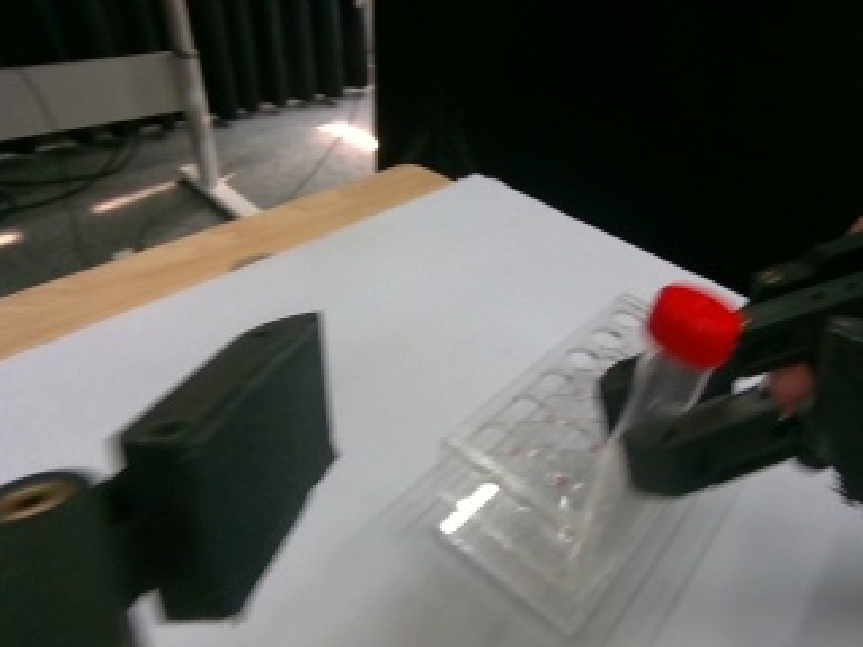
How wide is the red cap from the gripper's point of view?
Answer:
Something like 2.0cm.
